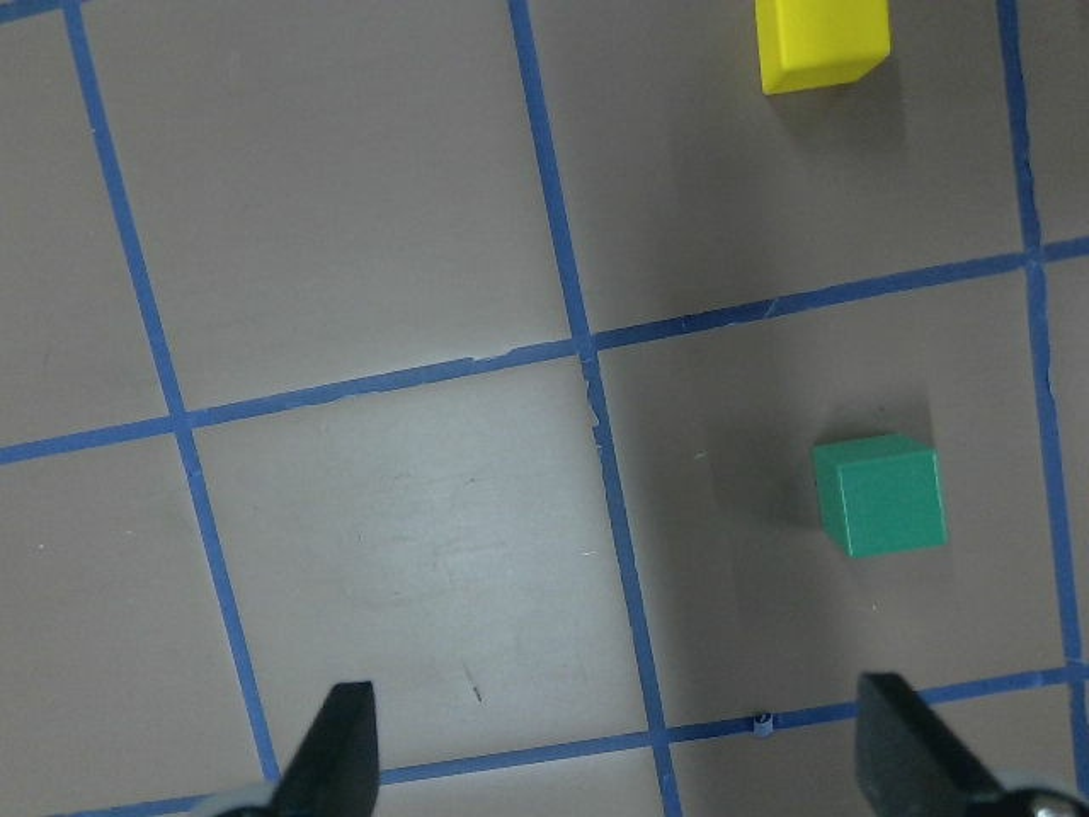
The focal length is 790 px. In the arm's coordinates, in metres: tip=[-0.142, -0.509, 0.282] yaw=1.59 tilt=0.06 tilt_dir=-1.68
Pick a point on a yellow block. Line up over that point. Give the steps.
Yellow block: pixel (819, 43)
Where the gripper would land: (604, 458)
Gap right in the image ≈ 0.101 m
Gap up in the image ≈ 0.200 m
Image right, in the arm's axes = (cos(yaw), sin(yaw)) = (cos(1.59), sin(1.59)) = (-0.019, 1.000)
Image up, in the arm's axes = (-sin(yaw), cos(yaw)) = (-1.000, -0.019)
Move = gap right × image right + gap up × image up = 0.101 × (-0.019, 1.000) + 0.200 × (-1.000, -0.019) = (-0.202, 0.097) m
Target = tip + move = (-0.142, -0.509) + (-0.202, 0.097) = (-0.344, -0.412) m
Length of the move = √((-0.202)² + 0.097²) = 0.224 m
Lined up already (within 0.02 m)? 0.224 ≥ 0.02, so no
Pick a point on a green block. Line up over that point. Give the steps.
Green block: pixel (878, 484)
Where the gripper would land: (604, 458)
Gap right in the image ≈ 0.135 m
Gap up in the image ≈ -0.007 m
Image right, in the arm's axes = (cos(yaw), sin(yaw)) = (cos(1.59), sin(1.59)) = (-0.019, 1.000)
Image up, in the arm's axes = (-sin(yaw), cos(yaw)) = (-1.000, -0.019)
Move = gap right × image right + gap up × image up = 0.135 × (-0.019, 1.000) + (-0.007) × (-1.000, -0.019) = (0.004, 0.135) m
Target = tip + move = (-0.142, -0.509) + (0.004, 0.135) = (-0.138, -0.374) m
Length of the move = √(0.004² + 0.135²) = 0.135 m
Lined up already (within 0.02 m)? 0.135 ≥ 0.02, so no
